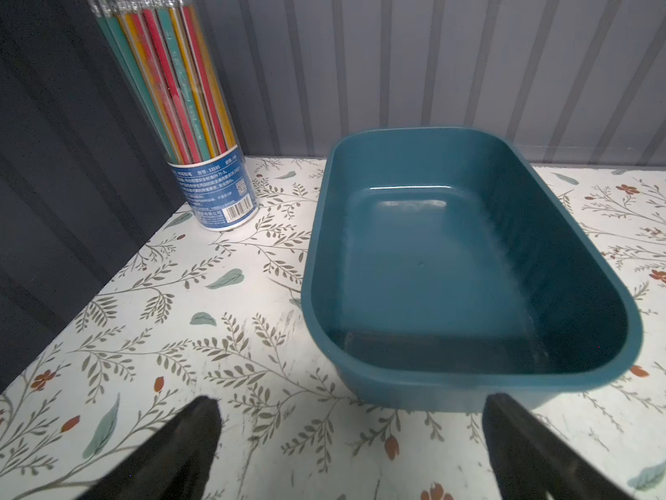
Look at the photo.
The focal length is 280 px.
Would you say the spot at (461, 294) lies more than 11 centimetres from where the camera is?
Yes.
Which is closest to the camera between the spot at (16, 316) and the spot at (143, 161)?
The spot at (16, 316).
Of the spot at (113, 292) and the spot at (532, 45), which one is farther from the camera?
The spot at (532, 45).
Estimate the true distance between the spot at (35, 39) and the spot at (143, 161).
12.5 centimetres.
Which one is closer to the lens, the spot at (486, 76) or the spot at (35, 39), in this image?
The spot at (35, 39).
How much distance lies between the spot at (486, 76) and the spot at (16, 316), point to point?
52.0 centimetres.
